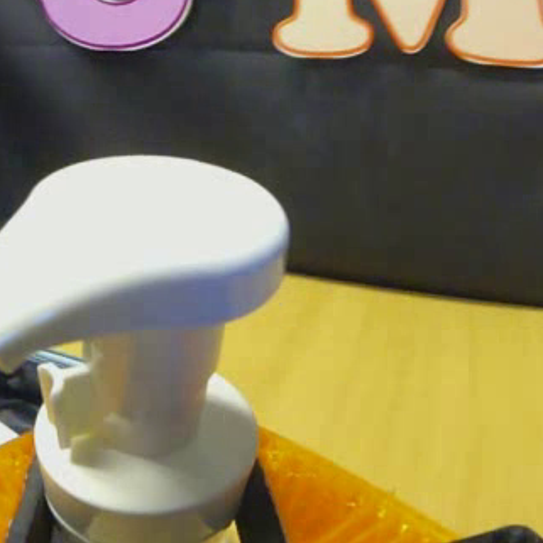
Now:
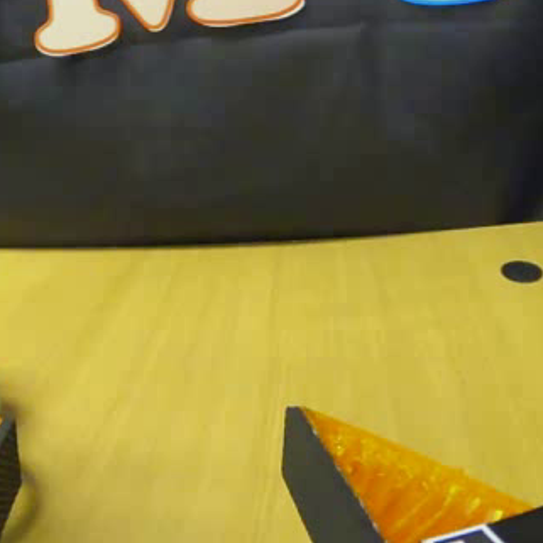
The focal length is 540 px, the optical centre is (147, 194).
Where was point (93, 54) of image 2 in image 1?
[335, 63]
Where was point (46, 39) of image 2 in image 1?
[286, 36]
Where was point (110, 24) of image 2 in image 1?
[362, 34]
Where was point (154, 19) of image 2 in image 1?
[411, 39]
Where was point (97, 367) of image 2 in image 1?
[286, 415]
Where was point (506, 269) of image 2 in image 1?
out of view
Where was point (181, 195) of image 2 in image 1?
[390, 232]
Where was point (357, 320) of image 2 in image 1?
out of view
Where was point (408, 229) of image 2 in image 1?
out of view
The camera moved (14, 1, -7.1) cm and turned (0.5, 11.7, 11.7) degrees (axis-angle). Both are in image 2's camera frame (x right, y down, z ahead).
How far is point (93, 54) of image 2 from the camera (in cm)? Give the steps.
In image 1: (335, 63)
Lens distortion: too large to triangulate
Estimated depth ≈ 75.0 cm
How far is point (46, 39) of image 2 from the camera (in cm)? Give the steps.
In image 1: (286, 36)
Lens distortion: too large to triangulate
Estimated depth ≈ 74.9 cm
